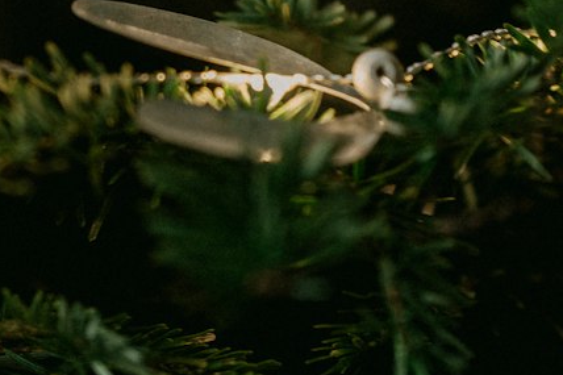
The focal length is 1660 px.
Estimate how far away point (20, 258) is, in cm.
41.0
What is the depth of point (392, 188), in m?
0.350
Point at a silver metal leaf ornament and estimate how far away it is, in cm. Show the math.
Position in the image: (250, 65)
Endpoints: (78, 13), (384, 128)
Span in pixels = √((384 - 78)² + (128 - 13)²) = 327 px
Physical span ≈ 7.0 cm
Distance from the camera = focal length · physical span / span in pixels = 1660 · 7.0 / 327 = 35.5 cm
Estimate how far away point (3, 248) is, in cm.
40.9
